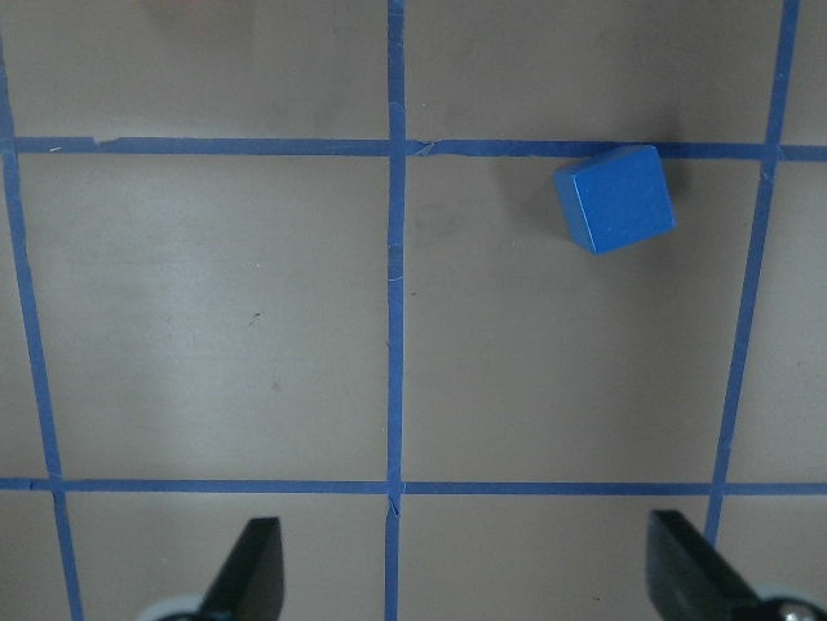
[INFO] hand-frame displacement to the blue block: 9.8 cm right, 10.2 cm up and 19.0 cm forward
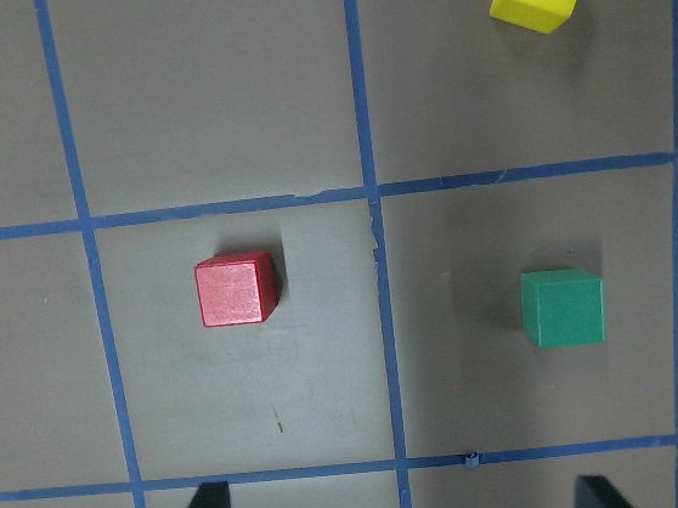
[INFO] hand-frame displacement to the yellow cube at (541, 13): 11.5 cm right, 22.0 cm up and 25.6 cm forward
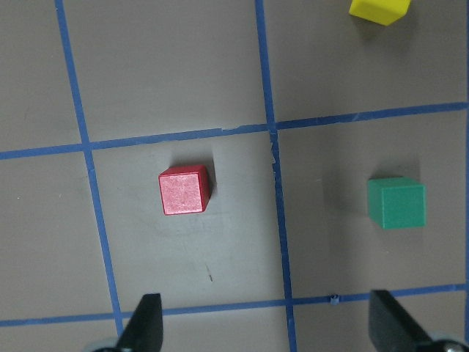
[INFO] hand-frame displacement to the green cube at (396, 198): 16.8 cm right, 0.8 cm up and 23.0 cm forward
